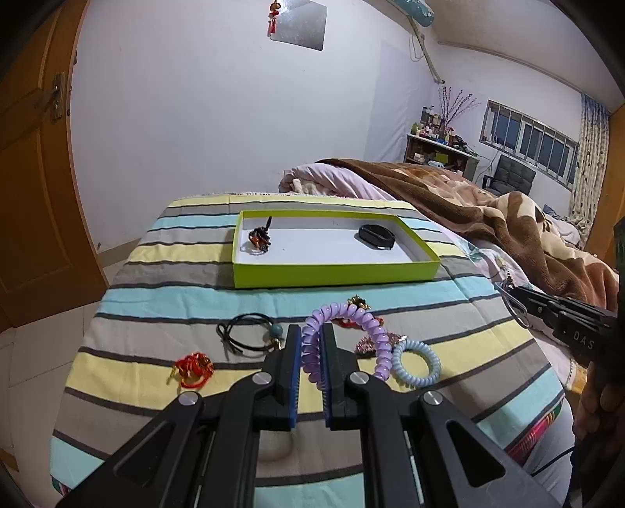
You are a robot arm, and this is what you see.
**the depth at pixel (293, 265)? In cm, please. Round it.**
26 centimeters

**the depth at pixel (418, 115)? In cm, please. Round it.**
204 centimeters

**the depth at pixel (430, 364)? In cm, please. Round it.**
20 centimeters

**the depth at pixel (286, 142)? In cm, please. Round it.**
138 centimeters

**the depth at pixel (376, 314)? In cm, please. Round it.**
26 centimeters

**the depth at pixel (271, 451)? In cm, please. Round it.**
13 centimeters

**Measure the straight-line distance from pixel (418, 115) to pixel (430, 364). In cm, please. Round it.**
278 centimeters

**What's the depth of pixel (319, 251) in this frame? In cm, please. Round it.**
35 centimeters

